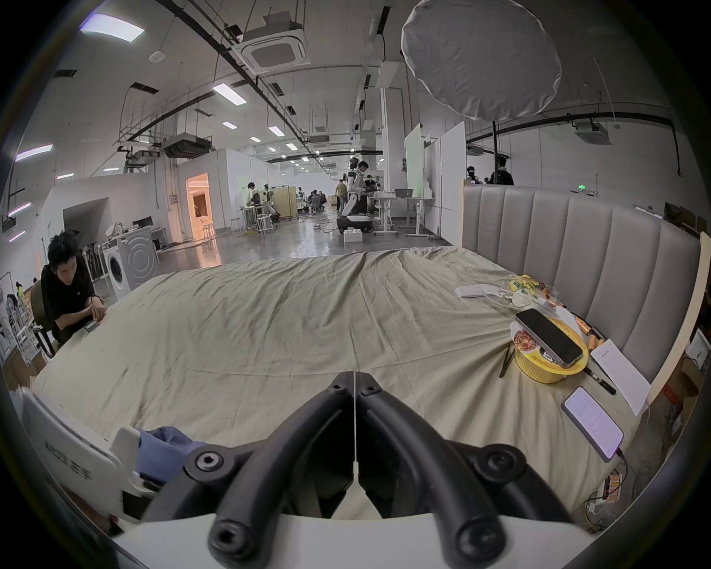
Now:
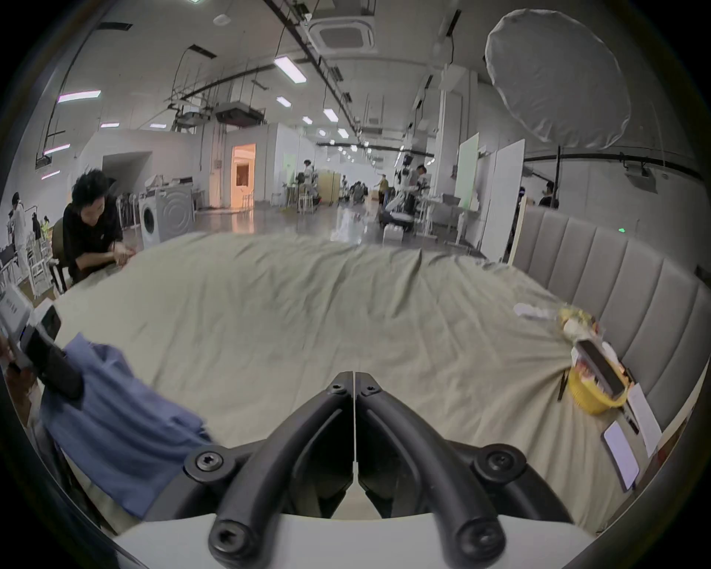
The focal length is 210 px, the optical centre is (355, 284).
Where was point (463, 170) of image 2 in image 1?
[412, 162]
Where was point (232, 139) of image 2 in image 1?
[183, 171]
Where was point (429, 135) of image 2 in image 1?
[376, 133]
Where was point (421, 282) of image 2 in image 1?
[359, 284]
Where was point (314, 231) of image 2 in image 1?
[278, 248]
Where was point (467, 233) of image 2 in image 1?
[426, 221]
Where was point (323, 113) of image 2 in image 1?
[269, 130]
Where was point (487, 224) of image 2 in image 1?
[442, 209]
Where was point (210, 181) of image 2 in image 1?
[169, 217]
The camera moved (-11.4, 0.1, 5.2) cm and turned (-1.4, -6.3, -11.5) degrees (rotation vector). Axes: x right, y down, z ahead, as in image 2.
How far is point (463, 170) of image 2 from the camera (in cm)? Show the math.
In image 1: (412, 162)
Lens distortion: too large to triangulate
Depth by eye: about 342.6 cm
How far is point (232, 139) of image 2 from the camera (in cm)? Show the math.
In image 1: (183, 171)
Lens distortion: too large to triangulate
Depth by eye: about 538.7 cm
